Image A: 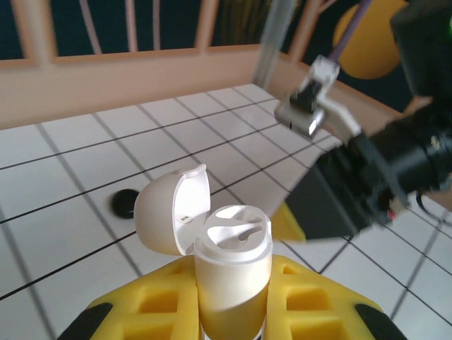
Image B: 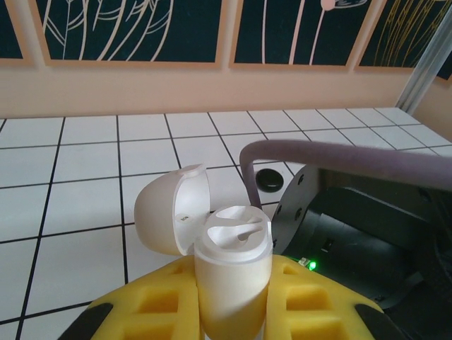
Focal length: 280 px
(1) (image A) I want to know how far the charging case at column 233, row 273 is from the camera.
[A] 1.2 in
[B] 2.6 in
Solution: B
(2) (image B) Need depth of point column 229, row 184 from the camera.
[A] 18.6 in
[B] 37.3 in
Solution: A
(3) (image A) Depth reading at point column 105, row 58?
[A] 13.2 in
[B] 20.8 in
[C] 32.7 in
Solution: B
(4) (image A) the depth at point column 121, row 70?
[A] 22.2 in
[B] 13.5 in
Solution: A
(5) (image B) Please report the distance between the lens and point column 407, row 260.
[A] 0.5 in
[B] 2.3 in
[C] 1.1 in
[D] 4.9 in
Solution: D
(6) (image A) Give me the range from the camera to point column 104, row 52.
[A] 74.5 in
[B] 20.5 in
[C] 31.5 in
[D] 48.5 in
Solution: B
